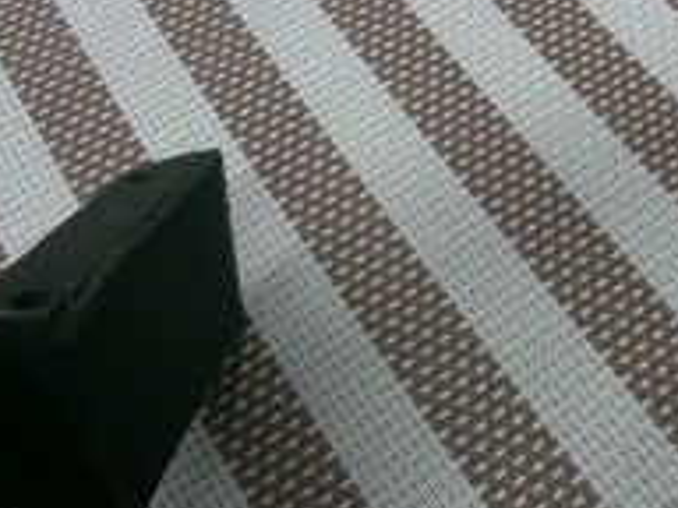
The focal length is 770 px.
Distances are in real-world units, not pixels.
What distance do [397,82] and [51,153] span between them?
51 millimetres

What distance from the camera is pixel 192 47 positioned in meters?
0.124

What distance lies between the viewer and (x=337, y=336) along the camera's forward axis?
0.102 meters

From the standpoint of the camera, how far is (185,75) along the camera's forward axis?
0.122 metres

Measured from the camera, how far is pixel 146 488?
0.249 ft

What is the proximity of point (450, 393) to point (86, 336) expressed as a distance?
0.046 metres

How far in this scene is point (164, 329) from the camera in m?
0.079

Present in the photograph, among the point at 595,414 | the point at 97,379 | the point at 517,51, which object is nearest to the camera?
the point at 97,379

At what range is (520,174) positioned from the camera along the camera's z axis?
0.106 metres

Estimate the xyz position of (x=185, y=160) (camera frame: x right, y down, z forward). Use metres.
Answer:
(-0.017, -0.011, 0.091)

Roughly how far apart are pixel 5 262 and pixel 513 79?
0.248 feet

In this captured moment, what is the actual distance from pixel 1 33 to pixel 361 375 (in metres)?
0.081

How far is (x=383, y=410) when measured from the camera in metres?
0.097

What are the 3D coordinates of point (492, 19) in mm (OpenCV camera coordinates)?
(24, -37, 117)

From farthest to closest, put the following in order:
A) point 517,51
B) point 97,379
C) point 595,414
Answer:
point 517,51, point 595,414, point 97,379

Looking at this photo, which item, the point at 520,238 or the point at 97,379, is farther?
the point at 520,238

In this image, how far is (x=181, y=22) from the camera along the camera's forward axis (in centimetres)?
12.6

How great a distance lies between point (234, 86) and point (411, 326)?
4.7 cm

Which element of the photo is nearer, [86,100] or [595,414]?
[595,414]

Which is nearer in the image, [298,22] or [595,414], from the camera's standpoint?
[595,414]

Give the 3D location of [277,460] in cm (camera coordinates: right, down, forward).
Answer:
(-0.7, 2.5, 9.7)

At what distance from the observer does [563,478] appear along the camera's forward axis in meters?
0.090
